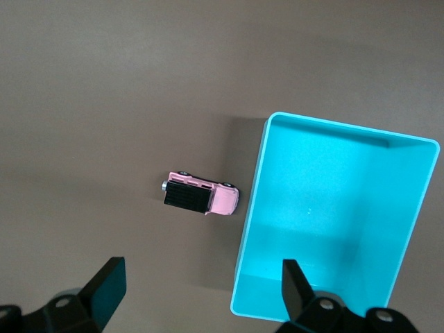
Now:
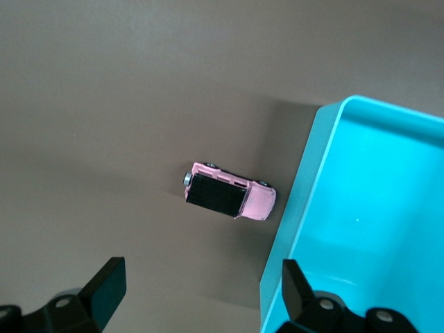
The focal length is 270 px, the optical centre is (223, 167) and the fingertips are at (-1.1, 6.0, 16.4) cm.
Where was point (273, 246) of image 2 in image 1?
[242, 236]
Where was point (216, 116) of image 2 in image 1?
[184, 134]
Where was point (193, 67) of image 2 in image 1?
[163, 96]
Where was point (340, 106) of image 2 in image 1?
[268, 121]
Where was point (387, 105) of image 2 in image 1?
[305, 117]
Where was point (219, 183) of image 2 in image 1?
[188, 187]
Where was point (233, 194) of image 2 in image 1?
[200, 195]
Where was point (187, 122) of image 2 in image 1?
[162, 140]
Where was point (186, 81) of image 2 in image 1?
[158, 108]
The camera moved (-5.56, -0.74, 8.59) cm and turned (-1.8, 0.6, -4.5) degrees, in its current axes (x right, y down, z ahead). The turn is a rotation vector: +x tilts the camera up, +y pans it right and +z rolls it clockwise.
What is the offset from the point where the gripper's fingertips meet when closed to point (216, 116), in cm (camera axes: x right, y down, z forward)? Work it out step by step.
In image 1: (184, 134)
Lens distortion: small
Corrected for the turn = (184, 134) rotated by (1.8, -0.6, 4.5) degrees = (184, 122)
Disparity in x = 184 − 216 = -32 px
Pixels from centre = 184 − 223 = -39 px
Depth = (focal length × move right − pixels from centre × move ahead) ÷ disparity = (270 × (-5.56) − (-39) × 8.59) ÷ (-32) = (-1501.2 − (-335.01)) ÷ (-32) = -1166.19 ÷ (-32) = 36.4 cm
Right of the camera = (x − centre x) × depth ÷ focal length = (216 − 223) × 36.4 ÷ 270 = -0.9 cm
Down from the camera = (y − centre y) × depth ÷ focal length = (116 − 167) × 36.4 ÷ 270 = -6.9 cm
Offset = (right, down, depth) − fingertips = (-0.9, -6.9, 36.4) − (-1.1, 6.0, 16.4) = (0.2, -12.9, 20.0) cm
Between the fingers? no
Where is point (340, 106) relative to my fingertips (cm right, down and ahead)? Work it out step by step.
In image 1: (268, 121)
Lens distortion: small
Corrected for the turn = (268, 121) rotated by (1.8, -0.6, 4.5) degrees = (269, 116)
Disparity in x = 269 − 340 = -71 px
Pixels from centre = 269 − 223 = 46 px
Depth = (focal length × move right − pixels from centre × move ahead) ÷ disparity = (270 × (-5.56) − 46 × 8.59) ÷ (-71) = (-1501.2 − 395.14) ÷ (-71) = -1896.34 ÷ (-71) = 26.7 cm
Right of the camera ≈ 11.8 cm
Down from the camera ≈ -6.1 cm
Offset = (right, down, depth) − fingertips = (11.8, -6.1, 26.7) − (-1.1, 6.0, 16.4) = (12.9, -12.1, 10.3) cm
Between the fingers? no
